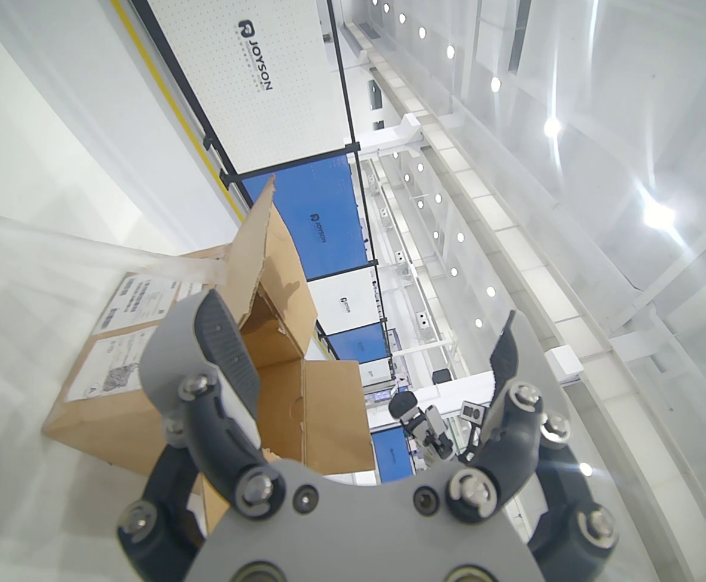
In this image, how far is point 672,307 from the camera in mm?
3176

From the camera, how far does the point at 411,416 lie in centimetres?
49.2

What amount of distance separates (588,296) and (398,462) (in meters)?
4.667

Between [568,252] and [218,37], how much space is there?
526.7cm

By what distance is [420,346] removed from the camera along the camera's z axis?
623.5 centimetres

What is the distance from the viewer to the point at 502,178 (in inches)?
213.09

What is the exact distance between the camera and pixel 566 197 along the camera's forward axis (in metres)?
4.300

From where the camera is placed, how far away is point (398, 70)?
755.6 cm

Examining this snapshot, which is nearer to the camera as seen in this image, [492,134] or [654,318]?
[654,318]

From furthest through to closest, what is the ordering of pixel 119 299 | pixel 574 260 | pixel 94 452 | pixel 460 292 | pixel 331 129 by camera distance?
pixel 460 292 > pixel 574 260 > pixel 331 129 > pixel 119 299 > pixel 94 452

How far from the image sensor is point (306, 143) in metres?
2.297

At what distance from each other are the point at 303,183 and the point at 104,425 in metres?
2.552

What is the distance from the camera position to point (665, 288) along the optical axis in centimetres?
320.7

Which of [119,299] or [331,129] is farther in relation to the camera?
[331,129]

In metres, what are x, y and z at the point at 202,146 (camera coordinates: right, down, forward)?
(-1.145, -1.097, 2.190)

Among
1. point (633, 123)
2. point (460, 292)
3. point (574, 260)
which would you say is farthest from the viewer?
point (460, 292)

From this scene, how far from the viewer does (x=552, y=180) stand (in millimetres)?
4457

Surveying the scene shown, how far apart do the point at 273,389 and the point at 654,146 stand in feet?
15.117

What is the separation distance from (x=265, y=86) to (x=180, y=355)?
7.948ft

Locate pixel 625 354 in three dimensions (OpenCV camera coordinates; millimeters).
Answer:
(3982, 926, 3801)

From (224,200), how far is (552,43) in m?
4.833

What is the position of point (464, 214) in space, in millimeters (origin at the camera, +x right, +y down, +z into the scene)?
(2451, -1675, 6201)

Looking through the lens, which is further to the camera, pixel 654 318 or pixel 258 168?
pixel 654 318
